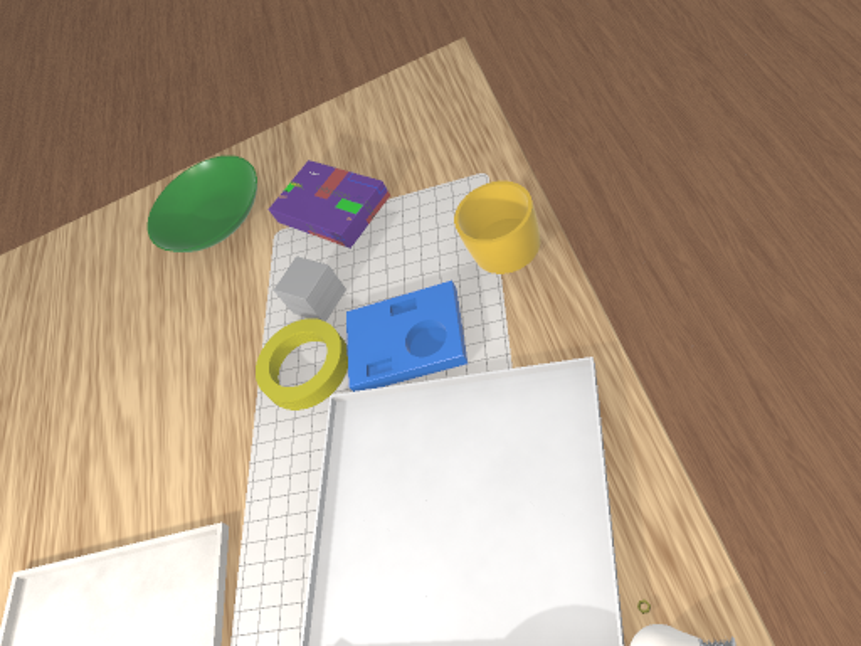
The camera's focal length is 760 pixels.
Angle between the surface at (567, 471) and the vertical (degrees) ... 90
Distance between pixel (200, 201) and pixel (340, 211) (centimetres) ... 28.2
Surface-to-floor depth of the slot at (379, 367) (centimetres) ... 0.7
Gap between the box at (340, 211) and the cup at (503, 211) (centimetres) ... 15.7
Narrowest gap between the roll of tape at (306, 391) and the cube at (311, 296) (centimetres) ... 0.8
